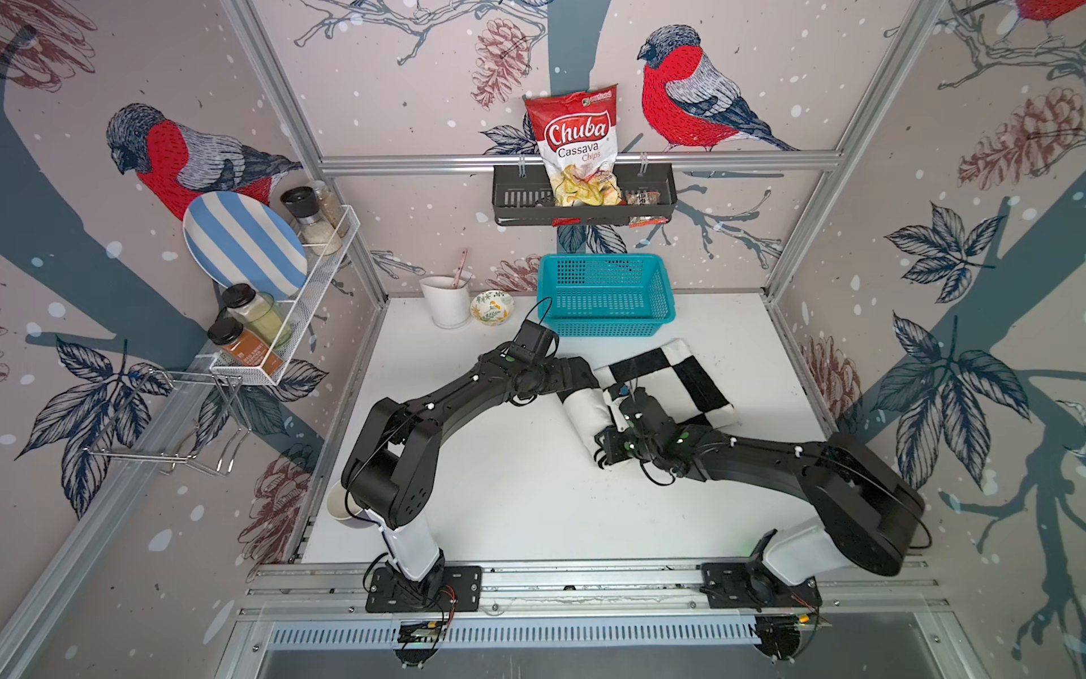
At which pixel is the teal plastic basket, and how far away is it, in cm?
(597, 295), 123.2 cm
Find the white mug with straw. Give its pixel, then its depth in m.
(447, 296), 1.062 m
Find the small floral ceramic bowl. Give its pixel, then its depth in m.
(492, 308), 1.190 m
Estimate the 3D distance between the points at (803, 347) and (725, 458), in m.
0.730
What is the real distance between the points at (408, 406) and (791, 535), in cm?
57.5
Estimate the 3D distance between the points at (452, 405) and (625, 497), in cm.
49.2
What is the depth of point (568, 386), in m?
0.836
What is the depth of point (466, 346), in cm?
113.7
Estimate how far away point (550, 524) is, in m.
0.827
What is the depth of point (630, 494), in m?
0.859
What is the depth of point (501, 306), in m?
1.187
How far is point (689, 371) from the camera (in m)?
1.025
